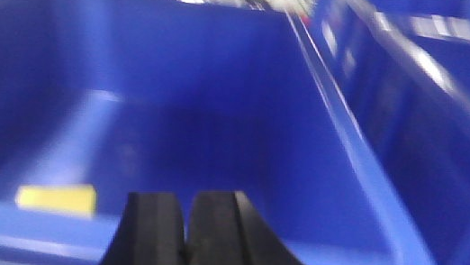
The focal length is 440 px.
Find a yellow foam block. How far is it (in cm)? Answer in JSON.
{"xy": [67, 199], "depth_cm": 36.7}
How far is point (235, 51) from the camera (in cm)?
62.2
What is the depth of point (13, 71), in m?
0.528
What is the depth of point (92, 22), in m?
0.623
